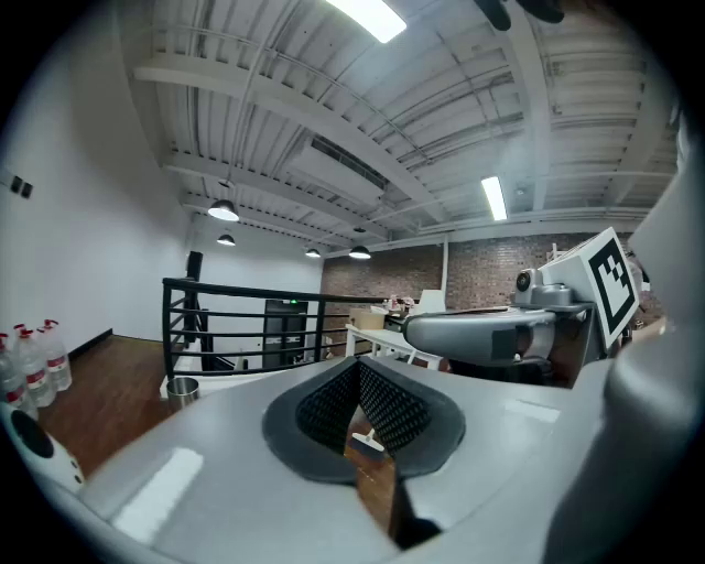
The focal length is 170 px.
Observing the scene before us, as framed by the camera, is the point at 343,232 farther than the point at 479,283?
Yes

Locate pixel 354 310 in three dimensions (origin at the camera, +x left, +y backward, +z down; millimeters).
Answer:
(-12, -1472, 298)

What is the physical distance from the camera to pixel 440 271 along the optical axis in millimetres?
3773

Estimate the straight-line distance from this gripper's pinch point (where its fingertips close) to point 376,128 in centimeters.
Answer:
245.6

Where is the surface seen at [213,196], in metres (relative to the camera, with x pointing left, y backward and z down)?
(3.692, -3.381, -2.127)

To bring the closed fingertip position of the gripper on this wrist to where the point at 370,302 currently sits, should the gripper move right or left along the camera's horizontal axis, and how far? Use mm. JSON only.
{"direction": "right", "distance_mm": 237}

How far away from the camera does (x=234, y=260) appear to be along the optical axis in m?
5.336

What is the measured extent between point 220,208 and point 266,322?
5442 mm

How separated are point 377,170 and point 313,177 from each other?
96.7 centimetres

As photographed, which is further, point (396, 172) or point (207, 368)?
point (207, 368)

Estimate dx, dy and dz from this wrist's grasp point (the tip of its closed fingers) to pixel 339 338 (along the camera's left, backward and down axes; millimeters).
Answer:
(511, -6113, 2356)

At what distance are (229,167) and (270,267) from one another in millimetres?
4580

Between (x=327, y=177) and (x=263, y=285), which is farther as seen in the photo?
(x=263, y=285)

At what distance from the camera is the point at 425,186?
105.43 inches

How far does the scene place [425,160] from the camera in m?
2.039

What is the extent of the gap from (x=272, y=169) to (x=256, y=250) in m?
4.141

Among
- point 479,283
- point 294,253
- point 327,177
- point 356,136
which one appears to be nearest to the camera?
point 356,136

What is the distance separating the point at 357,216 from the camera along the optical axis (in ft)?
13.641

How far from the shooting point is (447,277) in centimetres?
359.8

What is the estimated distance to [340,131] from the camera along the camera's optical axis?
59.86 inches

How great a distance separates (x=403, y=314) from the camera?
1374 millimetres

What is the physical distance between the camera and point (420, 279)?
4.150 metres

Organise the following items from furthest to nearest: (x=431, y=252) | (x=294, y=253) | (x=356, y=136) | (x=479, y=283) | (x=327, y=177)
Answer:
(x=294, y=253) → (x=431, y=252) → (x=479, y=283) → (x=327, y=177) → (x=356, y=136)

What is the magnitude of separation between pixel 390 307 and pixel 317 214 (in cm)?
347.9

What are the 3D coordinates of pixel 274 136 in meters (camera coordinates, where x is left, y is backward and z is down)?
(1.083, -1.774, -1.962)

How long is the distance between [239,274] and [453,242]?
6.907m

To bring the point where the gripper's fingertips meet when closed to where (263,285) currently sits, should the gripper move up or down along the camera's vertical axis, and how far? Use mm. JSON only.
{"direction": "down", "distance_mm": 303}
